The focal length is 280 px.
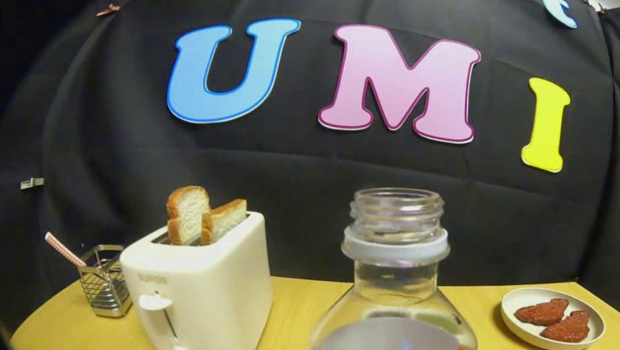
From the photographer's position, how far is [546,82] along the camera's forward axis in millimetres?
551

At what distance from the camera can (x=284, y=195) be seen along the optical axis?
0.605m

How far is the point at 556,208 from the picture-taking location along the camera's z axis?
0.555 m

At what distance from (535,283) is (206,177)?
940mm

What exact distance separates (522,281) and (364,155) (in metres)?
0.598

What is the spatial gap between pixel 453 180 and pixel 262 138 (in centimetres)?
43.4

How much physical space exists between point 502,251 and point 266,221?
0.591 m

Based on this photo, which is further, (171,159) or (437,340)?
(171,159)

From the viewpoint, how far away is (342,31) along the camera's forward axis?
1.929 ft

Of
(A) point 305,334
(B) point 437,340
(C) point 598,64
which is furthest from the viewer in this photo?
(C) point 598,64

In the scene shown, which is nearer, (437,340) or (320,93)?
(437,340)

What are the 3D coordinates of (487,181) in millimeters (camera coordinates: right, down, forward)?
(412, 3, 573)

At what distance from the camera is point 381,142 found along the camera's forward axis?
1.932 ft

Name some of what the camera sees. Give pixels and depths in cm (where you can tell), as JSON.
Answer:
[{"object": "white toaster", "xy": [197, 303], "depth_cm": 22.8}, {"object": "white plate", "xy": [526, 329], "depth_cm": 24.3}, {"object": "wire basket", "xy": [103, 281]}]

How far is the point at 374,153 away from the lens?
59.0 cm

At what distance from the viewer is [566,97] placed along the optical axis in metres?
0.545

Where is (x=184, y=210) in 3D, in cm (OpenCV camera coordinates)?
(-15.6, 3.9, 32.1)

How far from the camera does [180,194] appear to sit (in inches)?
12.83
